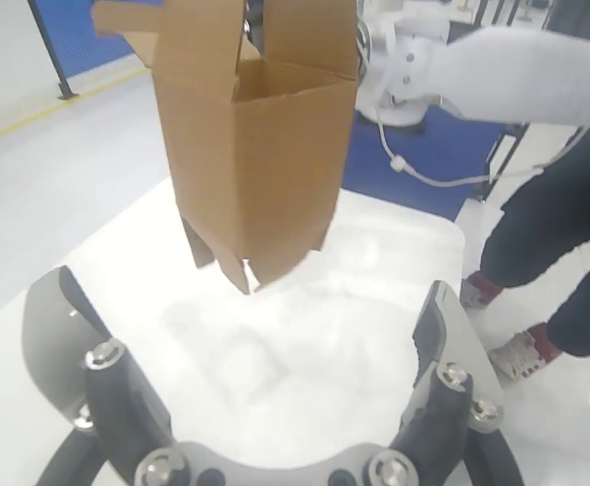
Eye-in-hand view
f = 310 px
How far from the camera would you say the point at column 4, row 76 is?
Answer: 2.3 metres.
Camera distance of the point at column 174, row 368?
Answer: 0.4 metres.
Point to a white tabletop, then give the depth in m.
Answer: column 265, row 381, 0.4 metres
